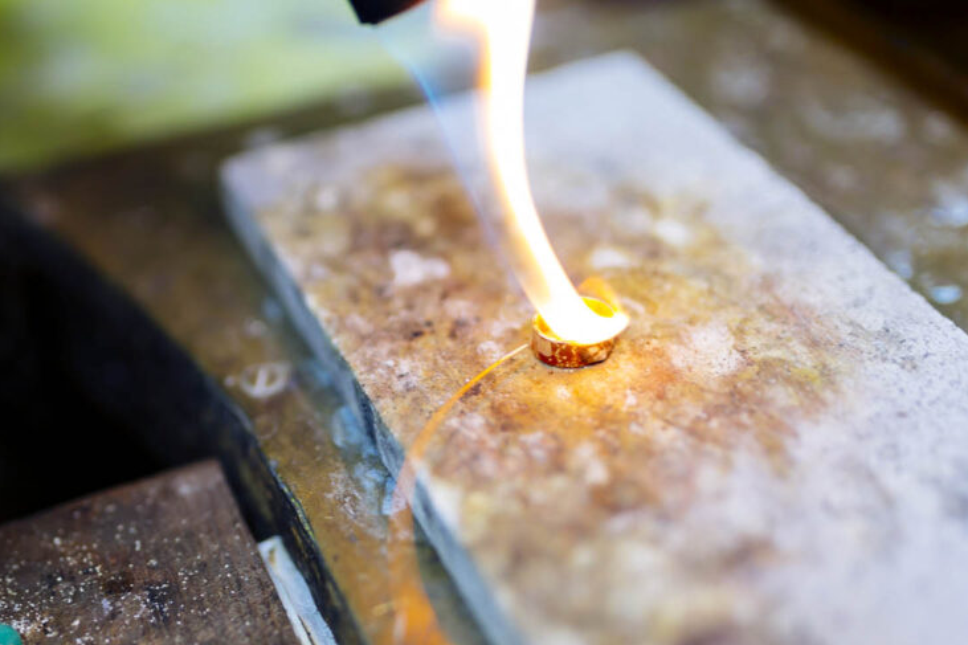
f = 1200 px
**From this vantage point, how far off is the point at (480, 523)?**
The camera is 23.8cm from the point at (480, 523).

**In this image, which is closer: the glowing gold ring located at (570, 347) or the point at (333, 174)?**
The glowing gold ring located at (570, 347) is in front.

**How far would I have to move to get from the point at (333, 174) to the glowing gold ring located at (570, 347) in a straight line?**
Somewhere around 10.6cm.

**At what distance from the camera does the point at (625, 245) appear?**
The depth is 29.6cm.

